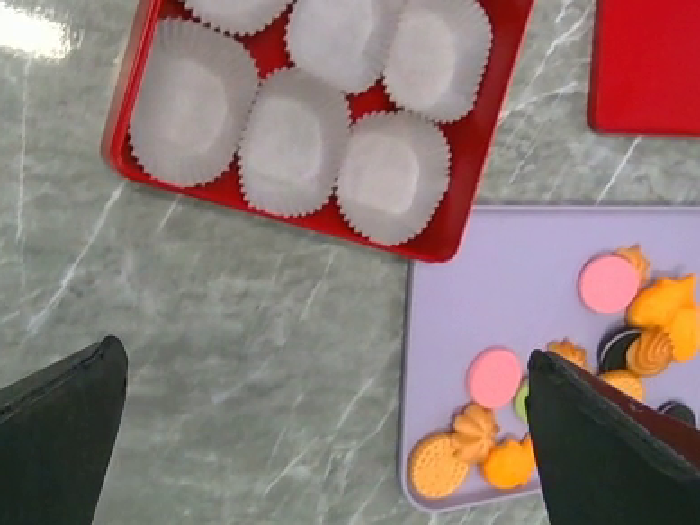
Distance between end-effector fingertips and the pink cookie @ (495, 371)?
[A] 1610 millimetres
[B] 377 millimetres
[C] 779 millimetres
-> B
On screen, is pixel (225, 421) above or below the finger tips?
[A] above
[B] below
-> B
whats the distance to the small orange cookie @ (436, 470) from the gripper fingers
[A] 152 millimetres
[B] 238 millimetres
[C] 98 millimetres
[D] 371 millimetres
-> D
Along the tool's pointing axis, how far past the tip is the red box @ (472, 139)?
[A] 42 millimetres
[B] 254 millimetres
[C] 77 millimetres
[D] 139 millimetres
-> B
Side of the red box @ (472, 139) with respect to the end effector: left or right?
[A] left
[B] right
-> B
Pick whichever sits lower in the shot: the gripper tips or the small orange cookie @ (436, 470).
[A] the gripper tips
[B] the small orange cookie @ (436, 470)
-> B
